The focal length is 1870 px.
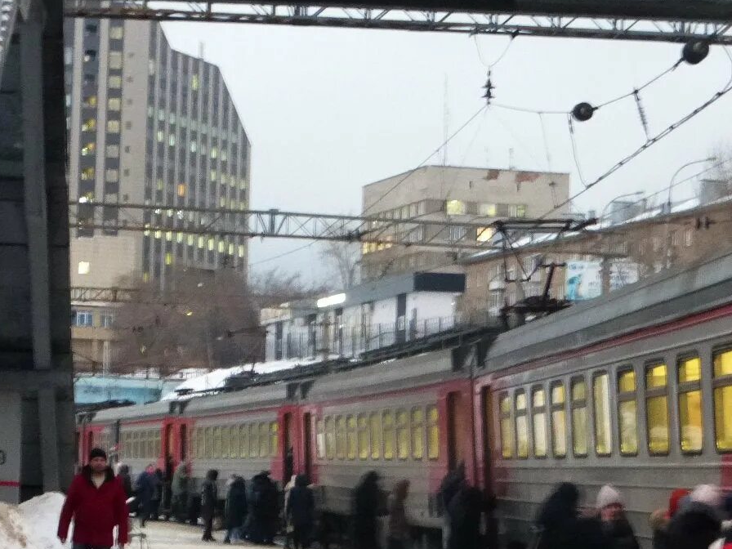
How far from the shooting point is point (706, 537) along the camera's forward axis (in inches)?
475

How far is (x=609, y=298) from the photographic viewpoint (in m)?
18.8

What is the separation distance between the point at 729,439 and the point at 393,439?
1565 cm

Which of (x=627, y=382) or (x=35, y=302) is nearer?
(x=627, y=382)

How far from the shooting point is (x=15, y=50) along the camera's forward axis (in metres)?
23.6

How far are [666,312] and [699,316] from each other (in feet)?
3.34

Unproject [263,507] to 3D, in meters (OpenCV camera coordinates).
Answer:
(-2.04, 4.63, 36.98)

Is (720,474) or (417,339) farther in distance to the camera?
(417,339)

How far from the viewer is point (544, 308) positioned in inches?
1002

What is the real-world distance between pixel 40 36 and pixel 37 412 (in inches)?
357

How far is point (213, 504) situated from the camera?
4034 centimetres

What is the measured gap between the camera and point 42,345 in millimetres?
29004

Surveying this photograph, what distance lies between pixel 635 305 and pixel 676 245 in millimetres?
52978

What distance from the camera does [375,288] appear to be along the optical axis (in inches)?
2993

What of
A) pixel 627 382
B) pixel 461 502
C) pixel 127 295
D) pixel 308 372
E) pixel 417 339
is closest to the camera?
pixel 627 382

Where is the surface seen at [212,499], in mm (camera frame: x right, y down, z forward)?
(-3288, 4805, 39819)

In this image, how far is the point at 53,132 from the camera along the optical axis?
2520 cm

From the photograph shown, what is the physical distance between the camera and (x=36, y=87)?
2391 centimetres

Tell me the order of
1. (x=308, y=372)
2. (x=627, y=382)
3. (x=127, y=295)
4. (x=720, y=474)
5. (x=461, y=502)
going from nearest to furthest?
(x=720, y=474), (x=627, y=382), (x=461, y=502), (x=308, y=372), (x=127, y=295)

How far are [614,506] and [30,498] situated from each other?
20.0 meters

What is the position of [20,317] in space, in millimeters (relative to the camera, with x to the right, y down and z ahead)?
(-5289, 669, 28956)

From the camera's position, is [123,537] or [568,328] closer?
[123,537]

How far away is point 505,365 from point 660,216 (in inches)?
1538
